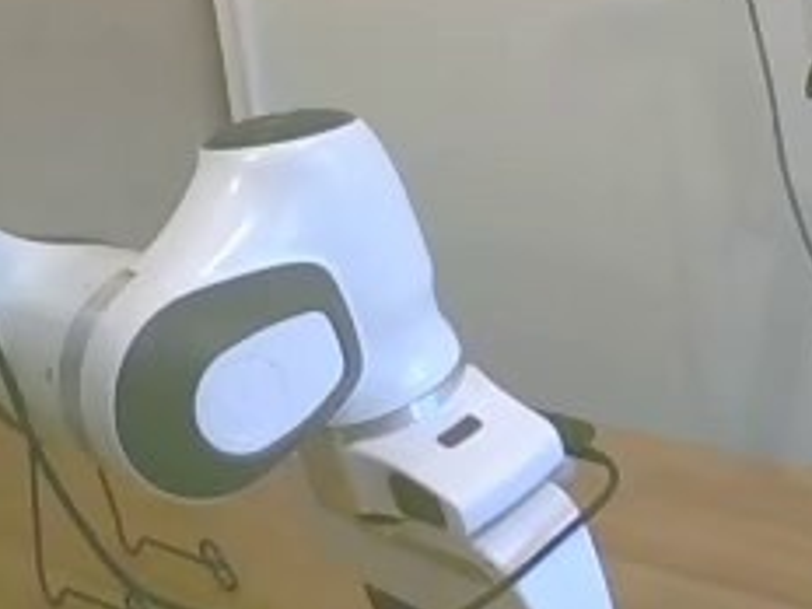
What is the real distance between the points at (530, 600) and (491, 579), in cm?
3.3
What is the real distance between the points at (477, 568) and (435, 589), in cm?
4.4
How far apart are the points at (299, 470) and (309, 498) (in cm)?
1.8
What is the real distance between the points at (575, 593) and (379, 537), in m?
0.118
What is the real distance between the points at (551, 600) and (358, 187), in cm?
18.9
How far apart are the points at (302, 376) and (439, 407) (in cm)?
8.6
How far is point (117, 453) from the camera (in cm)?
53.1
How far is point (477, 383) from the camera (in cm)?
61.7
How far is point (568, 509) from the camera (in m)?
0.581
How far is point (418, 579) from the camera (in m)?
0.648
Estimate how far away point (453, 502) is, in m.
0.559
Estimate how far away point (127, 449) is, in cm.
52.3
